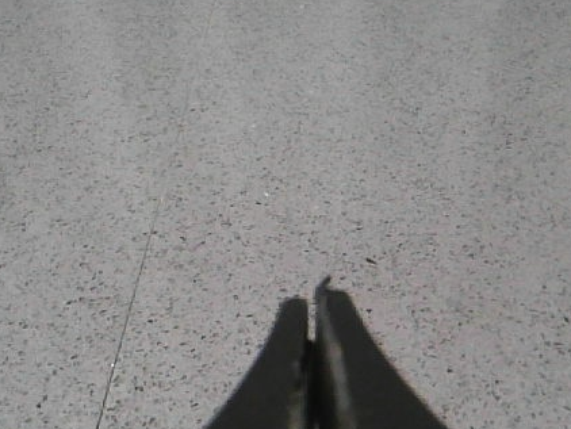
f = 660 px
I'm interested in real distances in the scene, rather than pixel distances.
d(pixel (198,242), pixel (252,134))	105 millimeters
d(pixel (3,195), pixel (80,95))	113 millimeters
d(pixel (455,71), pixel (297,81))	122 millimeters
